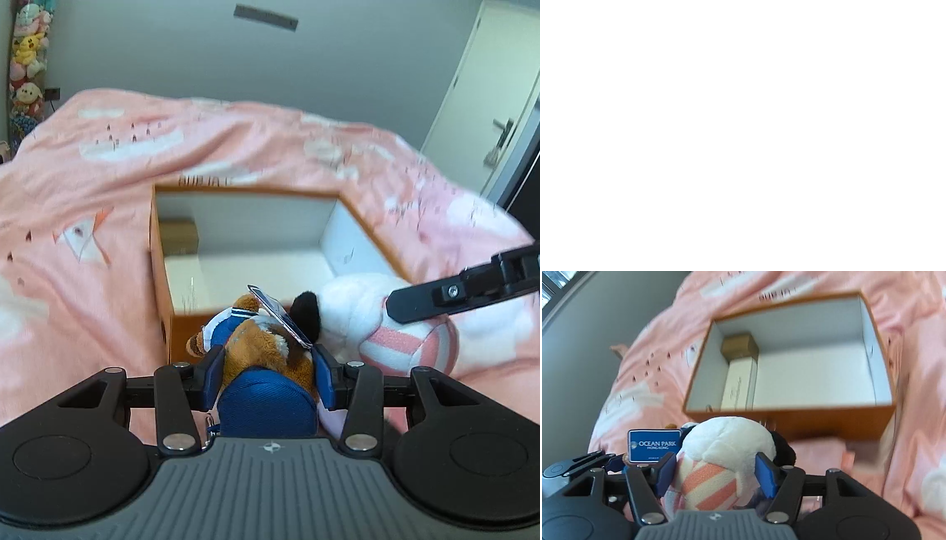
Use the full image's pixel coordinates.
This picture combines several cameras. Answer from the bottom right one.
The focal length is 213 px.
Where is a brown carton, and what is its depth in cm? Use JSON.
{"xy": [740, 347], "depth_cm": 40.6}
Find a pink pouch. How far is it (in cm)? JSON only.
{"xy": [818, 453], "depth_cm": 25.1}
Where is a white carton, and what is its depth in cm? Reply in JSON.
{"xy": [739, 385], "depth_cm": 40.1}
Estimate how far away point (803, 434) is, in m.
0.285
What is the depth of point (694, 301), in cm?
60.6
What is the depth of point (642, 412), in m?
0.411
